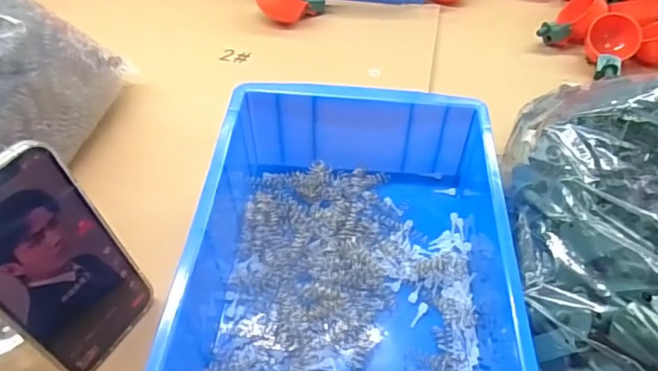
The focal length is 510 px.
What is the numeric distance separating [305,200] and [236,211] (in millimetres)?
57

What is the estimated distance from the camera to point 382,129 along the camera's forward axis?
1.438ft

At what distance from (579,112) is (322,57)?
0.337m

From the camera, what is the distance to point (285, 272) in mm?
385

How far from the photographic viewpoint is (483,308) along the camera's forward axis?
364 millimetres

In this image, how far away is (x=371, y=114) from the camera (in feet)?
1.403

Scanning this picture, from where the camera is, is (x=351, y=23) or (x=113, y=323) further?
(x=351, y=23)

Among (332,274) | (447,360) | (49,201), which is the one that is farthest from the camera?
(332,274)

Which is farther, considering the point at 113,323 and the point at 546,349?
the point at 113,323

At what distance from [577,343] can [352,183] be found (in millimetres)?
224

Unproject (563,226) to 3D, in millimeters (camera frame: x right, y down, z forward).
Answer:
(152, 26, 314)

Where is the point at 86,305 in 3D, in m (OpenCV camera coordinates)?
(-0.179, 0.090, 0.406)

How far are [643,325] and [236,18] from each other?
0.599 m

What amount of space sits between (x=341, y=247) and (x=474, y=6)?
0.490 m

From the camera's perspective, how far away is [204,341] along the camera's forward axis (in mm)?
353

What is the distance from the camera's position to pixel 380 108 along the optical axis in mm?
424

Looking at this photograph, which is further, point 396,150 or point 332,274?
point 396,150

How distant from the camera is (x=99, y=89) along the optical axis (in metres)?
0.500

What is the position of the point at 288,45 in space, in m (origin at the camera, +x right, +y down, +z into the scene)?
(-0.049, -0.176, 0.657)

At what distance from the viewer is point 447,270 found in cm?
38.9

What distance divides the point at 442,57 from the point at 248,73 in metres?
0.239

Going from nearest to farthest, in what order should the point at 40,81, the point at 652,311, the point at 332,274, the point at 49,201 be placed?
the point at 652,311 → the point at 49,201 → the point at 332,274 → the point at 40,81

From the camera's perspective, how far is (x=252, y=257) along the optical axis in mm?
401
